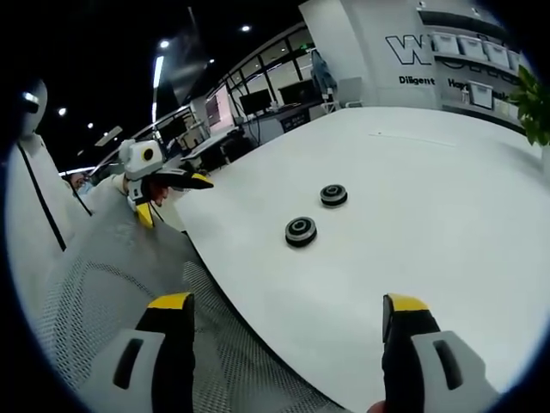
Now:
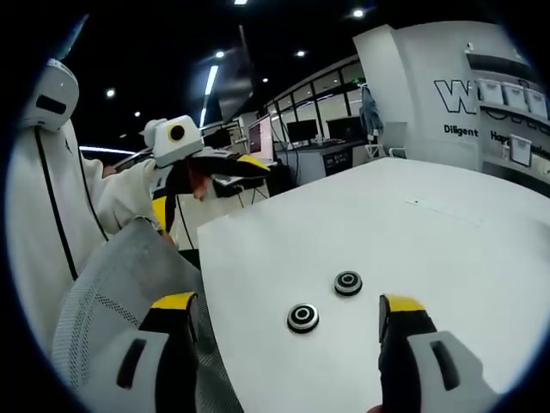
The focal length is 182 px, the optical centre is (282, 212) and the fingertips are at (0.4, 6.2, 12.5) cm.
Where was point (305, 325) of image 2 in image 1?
[303, 235]
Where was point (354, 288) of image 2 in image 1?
[340, 197]
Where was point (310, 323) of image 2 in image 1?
[308, 233]
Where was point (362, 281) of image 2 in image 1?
[346, 191]
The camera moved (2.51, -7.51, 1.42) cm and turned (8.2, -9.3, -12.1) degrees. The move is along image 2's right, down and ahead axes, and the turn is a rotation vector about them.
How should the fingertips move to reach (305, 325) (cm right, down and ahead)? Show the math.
Same point in image 1: (303, 235)
Lens distortion: too large to triangulate
Estimated depth ≈ 19.9 cm
Right of the camera ≈ 2.9 cm
Down from the camera ≈ 14.5 cm
Offset = (right, down, depth) - fingertips = (2.9, 14.5, 19.9) - (0.4, 6.2, 12.5) = (2.5, 8.3, 7.4) cm
Would closing now pinch that exact spot? no
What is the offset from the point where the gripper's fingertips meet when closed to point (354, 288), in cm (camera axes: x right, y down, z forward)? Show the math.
Same point in image 1: (340, 197)
Lens distortion: too large to triangulate
Estimated depth ≈ 23.3 cm
Right of the camera ≈ 10.4 cm
Down from the camera ≈ 11.1 cm
Offset = (right, down, depth) - fingertips = (10.4, 11.1, 23.3) - (0.4, 6.2, 12.5) = (10.0, 4.9, 10.8) cm
Would closing now pinch that exact spot? no
